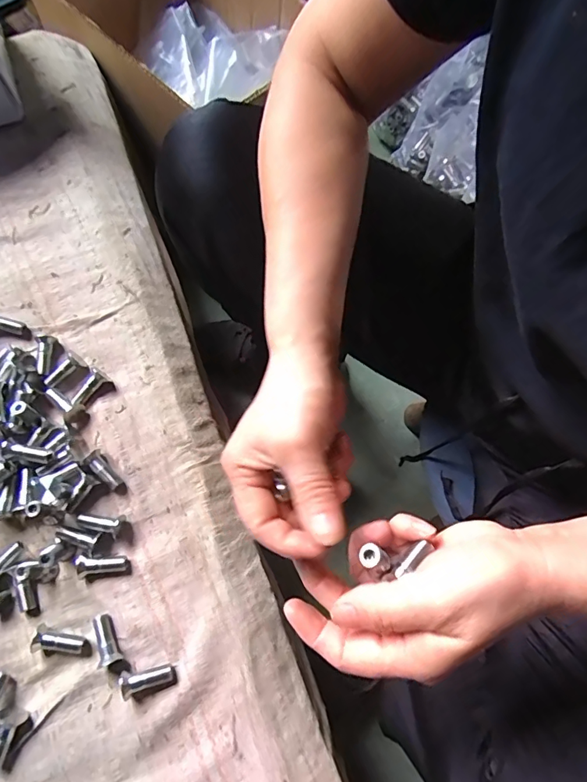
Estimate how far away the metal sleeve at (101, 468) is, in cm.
37.2
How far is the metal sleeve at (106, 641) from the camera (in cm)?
33.7
